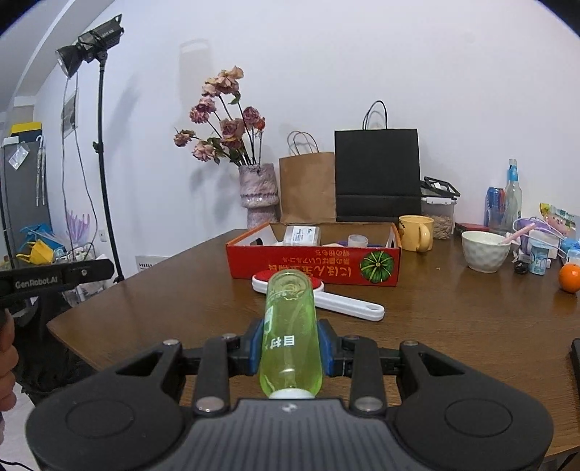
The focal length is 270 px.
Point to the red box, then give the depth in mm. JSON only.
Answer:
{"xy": [315, 262], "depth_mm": 480}

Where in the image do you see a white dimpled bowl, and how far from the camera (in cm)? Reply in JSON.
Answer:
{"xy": [485, 250], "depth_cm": 44.0}

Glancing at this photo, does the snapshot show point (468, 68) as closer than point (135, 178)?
Yes

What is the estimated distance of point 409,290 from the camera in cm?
43.4

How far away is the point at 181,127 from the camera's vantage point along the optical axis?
1049 millimetres

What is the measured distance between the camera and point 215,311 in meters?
0.42

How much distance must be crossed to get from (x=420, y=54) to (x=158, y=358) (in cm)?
102.2

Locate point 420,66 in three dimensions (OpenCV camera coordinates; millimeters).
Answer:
(427, -646, 641)

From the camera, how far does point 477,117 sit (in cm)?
63.0

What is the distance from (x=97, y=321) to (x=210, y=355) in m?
0.46

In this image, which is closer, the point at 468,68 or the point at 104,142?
the point at 468,68

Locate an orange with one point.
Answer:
[569,277]

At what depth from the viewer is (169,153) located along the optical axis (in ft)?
3.66

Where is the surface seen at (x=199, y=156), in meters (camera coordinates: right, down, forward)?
(-0.301, -0.342, 0.800)

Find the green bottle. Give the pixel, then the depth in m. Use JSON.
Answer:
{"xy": [290, 326], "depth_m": 0.125}

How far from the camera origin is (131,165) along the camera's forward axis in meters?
1.23

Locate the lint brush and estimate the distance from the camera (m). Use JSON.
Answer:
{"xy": [336, 302], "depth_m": 0.380}

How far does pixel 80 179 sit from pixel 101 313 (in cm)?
176.3

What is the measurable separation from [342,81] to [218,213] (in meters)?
0.73

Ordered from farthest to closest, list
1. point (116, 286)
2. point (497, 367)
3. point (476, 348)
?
1. point (116, 286)
2. point (476, 348)
3. point (497, 367)

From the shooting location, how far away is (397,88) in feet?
2.31

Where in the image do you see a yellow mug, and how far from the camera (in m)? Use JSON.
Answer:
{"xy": [416, 233], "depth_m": 0.614}

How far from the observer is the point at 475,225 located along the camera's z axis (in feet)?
2.42
